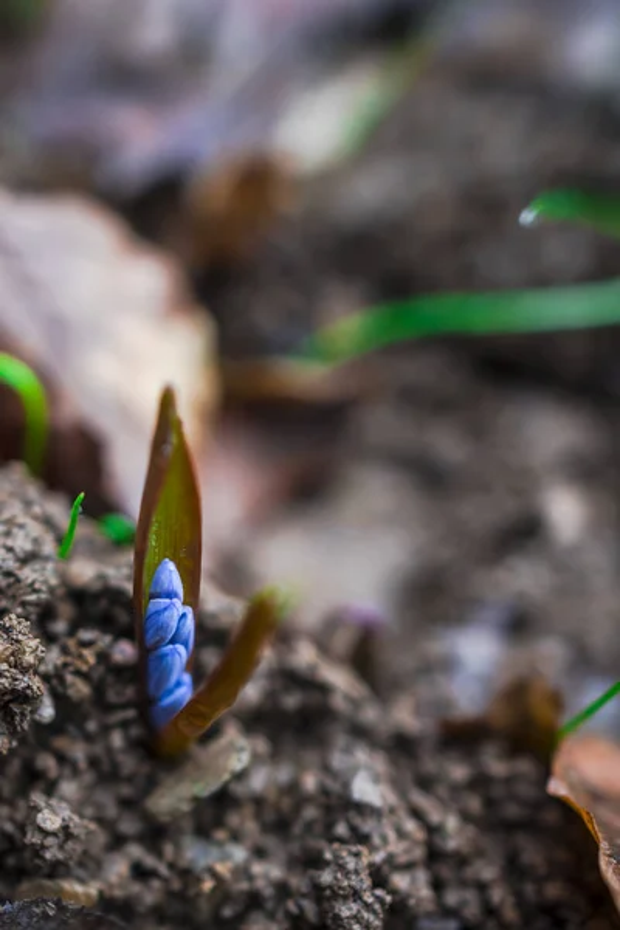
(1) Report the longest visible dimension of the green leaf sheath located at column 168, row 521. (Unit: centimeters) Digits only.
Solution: 3.9
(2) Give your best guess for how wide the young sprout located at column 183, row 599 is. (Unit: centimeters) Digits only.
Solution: 1.7
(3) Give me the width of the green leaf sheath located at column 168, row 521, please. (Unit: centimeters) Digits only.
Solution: 0.7
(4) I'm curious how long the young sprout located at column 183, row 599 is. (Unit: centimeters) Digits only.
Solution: 4.2
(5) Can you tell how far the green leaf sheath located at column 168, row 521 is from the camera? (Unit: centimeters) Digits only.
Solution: 18.0
